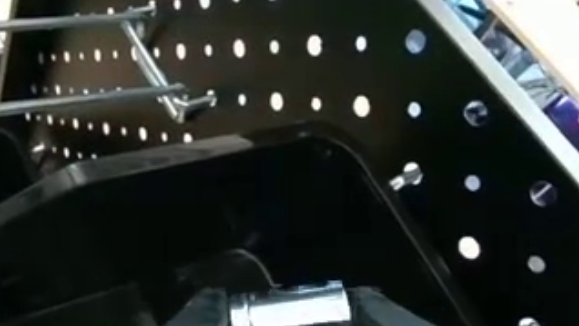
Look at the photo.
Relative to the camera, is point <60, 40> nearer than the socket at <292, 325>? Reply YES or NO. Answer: NO.
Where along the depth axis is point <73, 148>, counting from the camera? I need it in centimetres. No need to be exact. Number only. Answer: 33
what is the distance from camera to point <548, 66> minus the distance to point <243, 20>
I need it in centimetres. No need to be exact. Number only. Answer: 159
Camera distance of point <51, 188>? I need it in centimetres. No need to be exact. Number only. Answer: 11
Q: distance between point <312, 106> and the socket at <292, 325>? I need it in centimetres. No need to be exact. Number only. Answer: 10
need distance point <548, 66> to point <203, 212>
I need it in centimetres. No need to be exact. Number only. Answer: 183
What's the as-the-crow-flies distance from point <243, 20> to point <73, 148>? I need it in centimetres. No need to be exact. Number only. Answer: 17
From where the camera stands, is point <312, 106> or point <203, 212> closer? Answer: point <203, 212>
